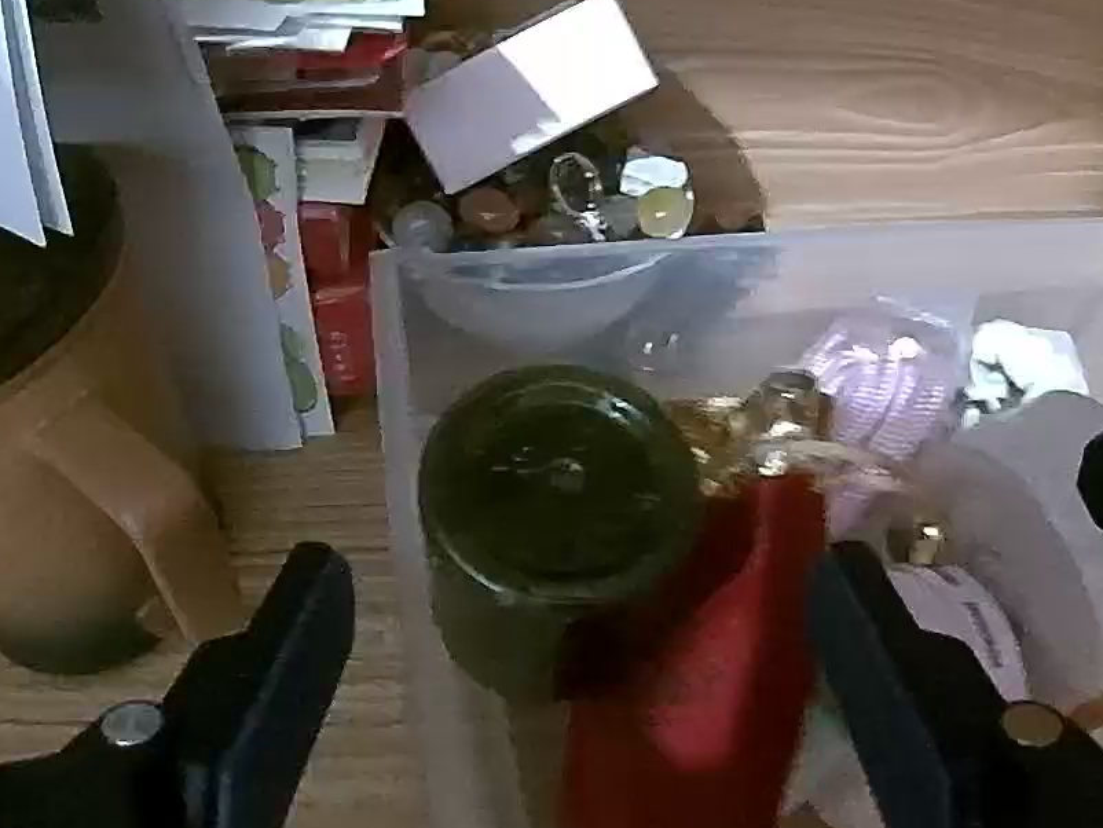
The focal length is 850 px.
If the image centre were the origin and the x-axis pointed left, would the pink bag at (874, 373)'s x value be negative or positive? negative
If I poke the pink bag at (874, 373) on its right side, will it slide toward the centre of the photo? yes
